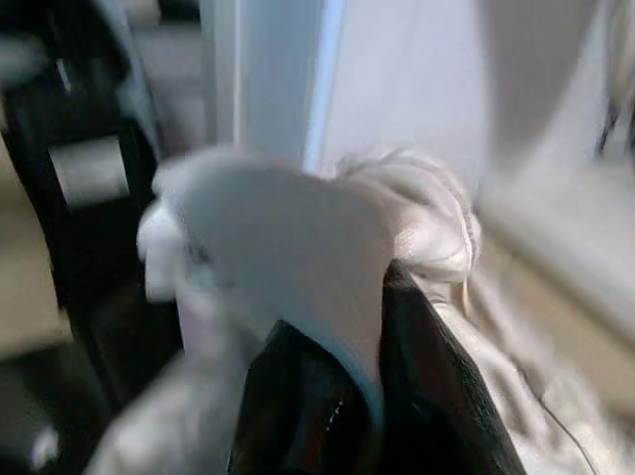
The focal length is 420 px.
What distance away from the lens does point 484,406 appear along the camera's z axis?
0.06 meters

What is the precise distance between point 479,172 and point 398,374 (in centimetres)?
34.7

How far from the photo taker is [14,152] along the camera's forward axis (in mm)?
368

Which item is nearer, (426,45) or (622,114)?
(426,45)

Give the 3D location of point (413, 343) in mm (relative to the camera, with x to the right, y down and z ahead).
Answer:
(14, 16, 61)

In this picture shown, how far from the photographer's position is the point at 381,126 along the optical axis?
28.7 cm

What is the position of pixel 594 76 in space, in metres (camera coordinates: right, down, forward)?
(0.238, -0.139, 0.353)

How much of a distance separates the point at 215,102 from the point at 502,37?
0.24 metres

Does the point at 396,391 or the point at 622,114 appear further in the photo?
the point at 622,114

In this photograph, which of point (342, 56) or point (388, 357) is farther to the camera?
point (342, 56)

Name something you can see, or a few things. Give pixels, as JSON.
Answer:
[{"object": "white garment", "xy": [284, 248]}]

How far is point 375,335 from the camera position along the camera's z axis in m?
0.06

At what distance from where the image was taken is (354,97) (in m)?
0.26

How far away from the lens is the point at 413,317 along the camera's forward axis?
0.06 m

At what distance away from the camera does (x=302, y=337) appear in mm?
62

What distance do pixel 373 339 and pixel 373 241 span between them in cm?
1.9

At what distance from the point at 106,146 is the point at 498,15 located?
0.36 metres

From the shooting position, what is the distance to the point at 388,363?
61mm
